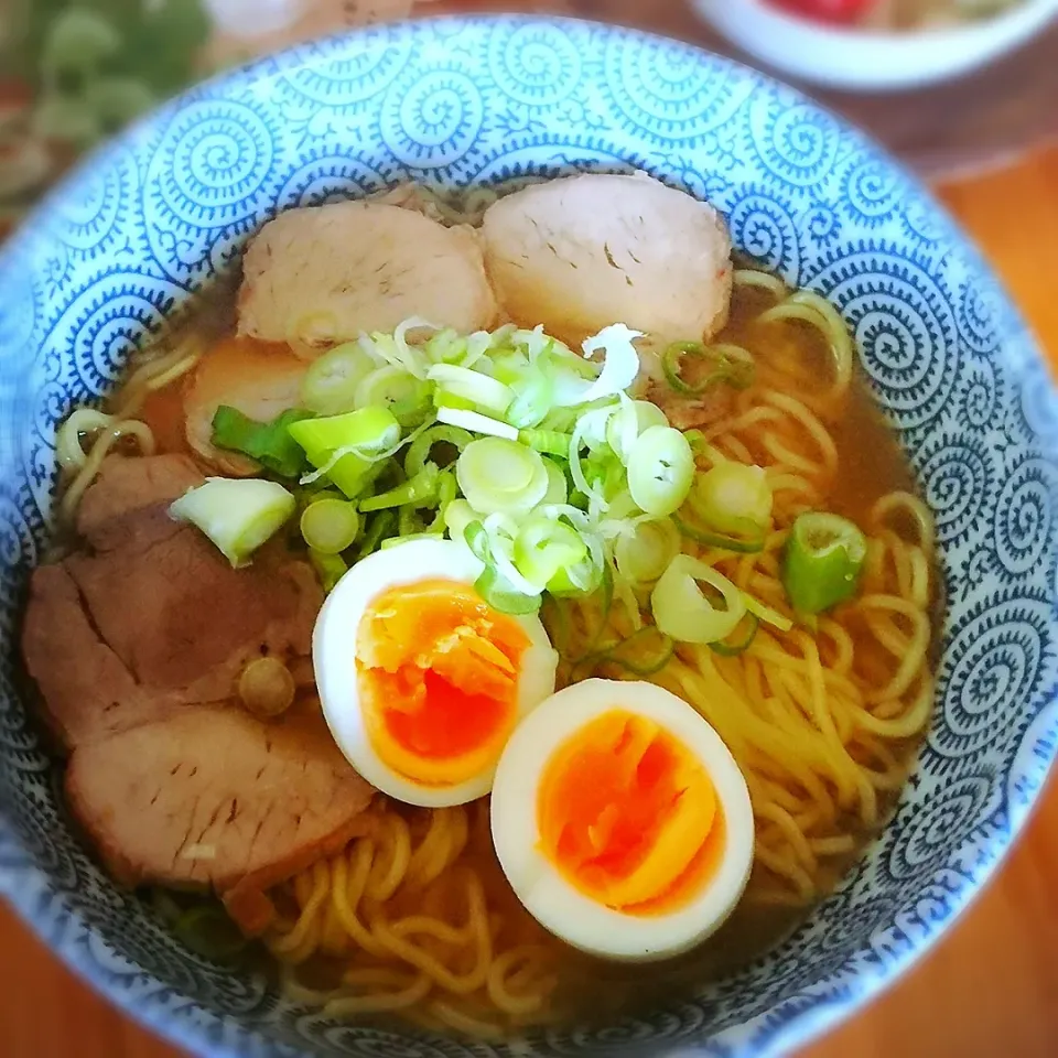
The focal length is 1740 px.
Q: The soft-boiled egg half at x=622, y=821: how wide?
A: 43 mm
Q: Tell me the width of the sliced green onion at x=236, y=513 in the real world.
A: 16 mm
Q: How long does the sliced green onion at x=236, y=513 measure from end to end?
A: 22 mm
